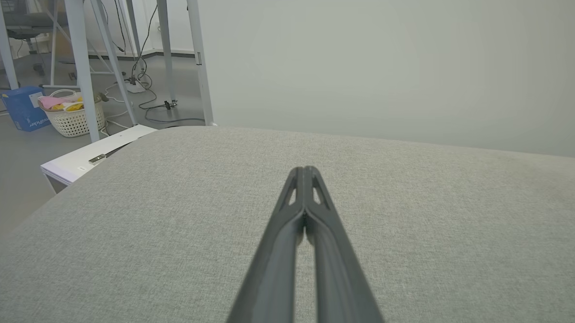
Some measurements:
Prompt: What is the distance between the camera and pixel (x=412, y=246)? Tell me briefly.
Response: Depth: 24.1 cm.

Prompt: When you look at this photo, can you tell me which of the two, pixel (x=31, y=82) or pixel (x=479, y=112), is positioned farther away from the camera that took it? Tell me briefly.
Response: pixel (x=31, y=82)

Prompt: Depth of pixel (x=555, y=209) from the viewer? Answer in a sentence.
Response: It's about 28.8 cm away.

